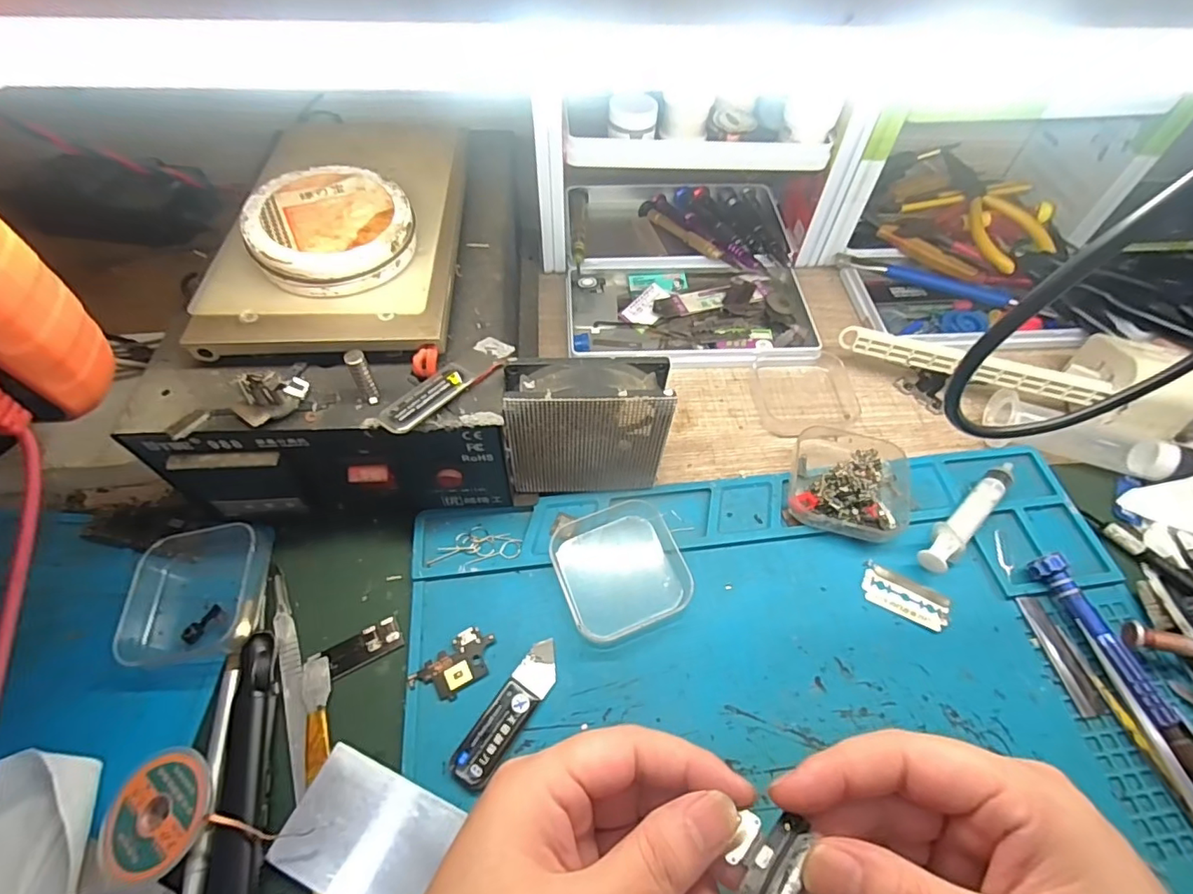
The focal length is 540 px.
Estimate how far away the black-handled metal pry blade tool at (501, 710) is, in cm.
24.7
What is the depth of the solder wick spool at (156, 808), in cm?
21.4
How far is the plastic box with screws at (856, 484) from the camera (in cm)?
31.0
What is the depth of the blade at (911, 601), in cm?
28.2
